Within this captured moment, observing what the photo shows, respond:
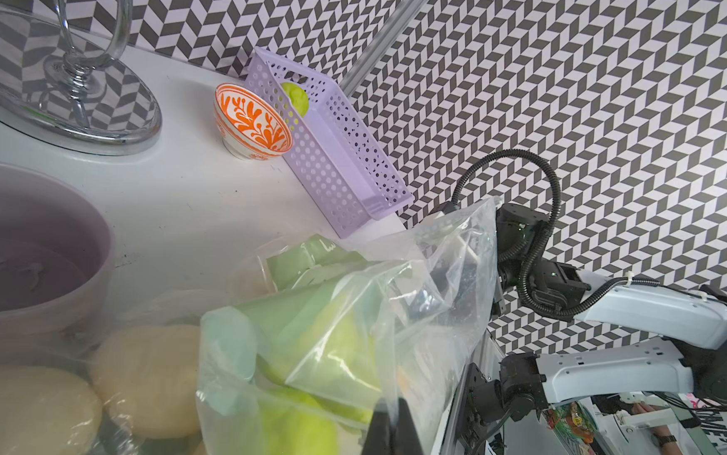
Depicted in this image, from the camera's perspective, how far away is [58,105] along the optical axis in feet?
0.936

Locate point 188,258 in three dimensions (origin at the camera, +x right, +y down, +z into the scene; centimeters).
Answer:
(-18.6, 3.3, 30.6)

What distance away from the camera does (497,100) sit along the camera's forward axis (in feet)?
2.179

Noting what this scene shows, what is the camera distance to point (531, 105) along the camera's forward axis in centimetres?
63.8

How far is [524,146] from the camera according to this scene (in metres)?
0.656

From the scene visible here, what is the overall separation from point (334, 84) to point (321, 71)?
0.066 meters

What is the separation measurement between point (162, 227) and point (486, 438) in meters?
0.559

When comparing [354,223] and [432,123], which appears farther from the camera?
[432,123]

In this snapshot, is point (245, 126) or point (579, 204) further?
point (579, 204)

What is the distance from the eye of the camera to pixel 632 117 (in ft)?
1.863

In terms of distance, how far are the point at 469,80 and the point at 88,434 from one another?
0.796m

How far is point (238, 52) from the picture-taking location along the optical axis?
0.530m

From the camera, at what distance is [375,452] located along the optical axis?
0.064 metres

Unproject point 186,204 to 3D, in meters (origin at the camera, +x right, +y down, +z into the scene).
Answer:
(-0.206, -0.023, 0.340)

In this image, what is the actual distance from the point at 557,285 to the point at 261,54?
55.3cm

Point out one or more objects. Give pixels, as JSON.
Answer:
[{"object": "pear", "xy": [299, 438]}]

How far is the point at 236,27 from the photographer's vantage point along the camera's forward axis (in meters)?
0.494

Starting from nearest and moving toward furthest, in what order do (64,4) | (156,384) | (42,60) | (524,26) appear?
(156,384) < (42,60) < (64,4) < (524,26)
